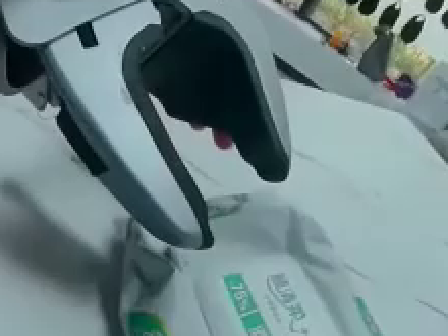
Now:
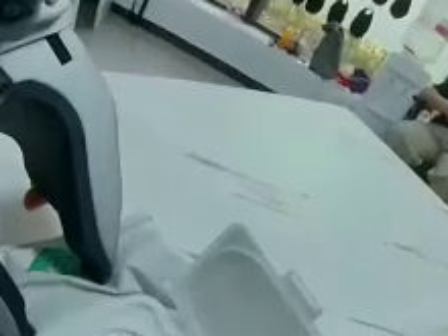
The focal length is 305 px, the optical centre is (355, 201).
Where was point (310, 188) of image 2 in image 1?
[379, 185]
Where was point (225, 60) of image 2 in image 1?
[276, 52]
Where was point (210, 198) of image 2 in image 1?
[303, 184]
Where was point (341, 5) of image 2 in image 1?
[393, 9]
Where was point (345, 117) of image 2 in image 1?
[396, 118]
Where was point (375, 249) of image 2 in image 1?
[431, 245]
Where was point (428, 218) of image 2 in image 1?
out of view
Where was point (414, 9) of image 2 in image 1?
out of view
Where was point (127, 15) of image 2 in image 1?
out of view
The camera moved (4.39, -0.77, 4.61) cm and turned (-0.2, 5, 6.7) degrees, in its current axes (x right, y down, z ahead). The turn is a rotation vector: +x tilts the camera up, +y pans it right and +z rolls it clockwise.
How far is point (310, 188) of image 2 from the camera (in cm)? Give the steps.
Match in image 1: (379, 185)
Lens distortion: small
Corrected for the turn = (379, 185) rotated by (0.2, -5, -6.7) degrees = (350, 183)
Parallax in x = 350 − 310 = 40 px
Pixels from centre = 350 − 355 = -5 px
Depth = (focal length × move right − pixels from centre × move ahead) / parallax = (305 × 4.39 − (-5) × 4.61) / 40 = (1338.95 − (-23.05)) / 40 = 1362 / 40 = 34.0 cm
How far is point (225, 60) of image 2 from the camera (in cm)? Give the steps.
Match in image 1: (276, 52)
Lens distortion: too large to triangulate
Depth ≈ 213.7 cm
